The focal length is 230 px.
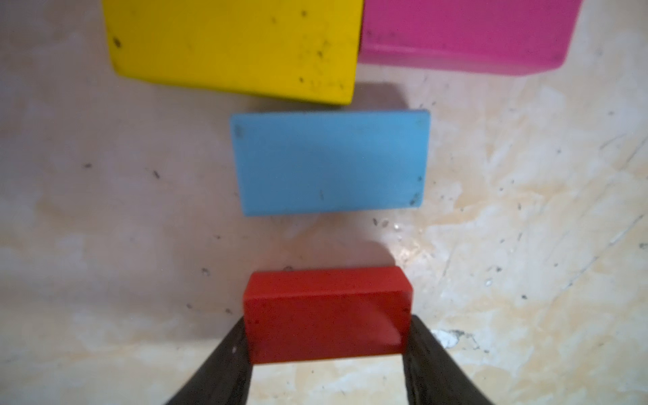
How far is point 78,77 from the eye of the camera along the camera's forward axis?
0.068 m

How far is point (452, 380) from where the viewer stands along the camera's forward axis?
0.206ft

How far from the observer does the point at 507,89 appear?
80mm

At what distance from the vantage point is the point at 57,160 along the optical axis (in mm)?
73

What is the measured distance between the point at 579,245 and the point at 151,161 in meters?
0.178

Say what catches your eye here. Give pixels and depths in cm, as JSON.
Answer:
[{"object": "blue block", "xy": [330, 163], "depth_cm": 6.8}, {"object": "red block", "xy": [326, 290], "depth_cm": 8.0}]

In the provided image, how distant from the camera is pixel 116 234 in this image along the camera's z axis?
8.2 centimetres

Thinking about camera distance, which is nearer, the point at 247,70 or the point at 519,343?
the point at 247,70

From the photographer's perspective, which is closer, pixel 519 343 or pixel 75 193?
pixel 75 193

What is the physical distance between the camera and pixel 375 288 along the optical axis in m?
0.082

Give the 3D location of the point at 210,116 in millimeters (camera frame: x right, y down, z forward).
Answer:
(-38, -25, 74)

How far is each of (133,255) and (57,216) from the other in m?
0.026

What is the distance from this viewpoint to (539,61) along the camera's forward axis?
0.064 m

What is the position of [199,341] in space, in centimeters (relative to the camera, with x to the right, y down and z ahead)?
(-5.5, 5.7, 9.8)

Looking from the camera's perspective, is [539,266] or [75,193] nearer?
[75,193]

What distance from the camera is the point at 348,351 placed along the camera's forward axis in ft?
0.283

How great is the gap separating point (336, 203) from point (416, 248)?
45 mm
